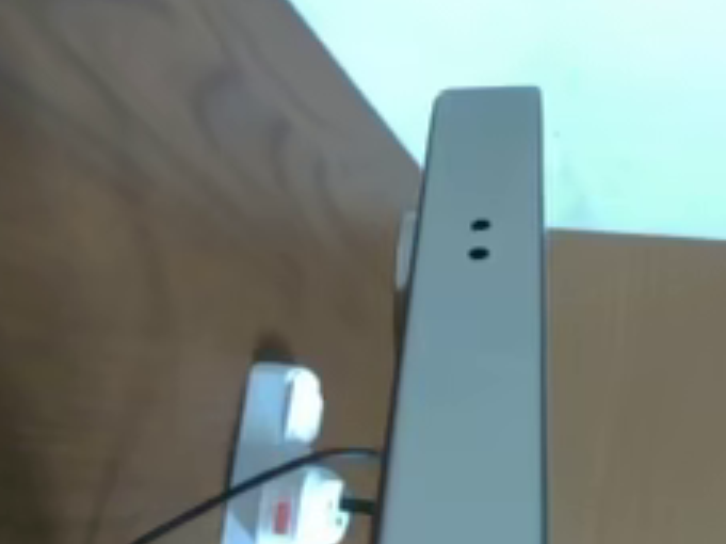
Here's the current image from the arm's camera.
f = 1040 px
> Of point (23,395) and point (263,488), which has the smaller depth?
Point (23,395)
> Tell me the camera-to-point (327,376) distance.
Approximately 74.2 centimetres
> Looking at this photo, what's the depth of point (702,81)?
Approximately 64.8 centimetres
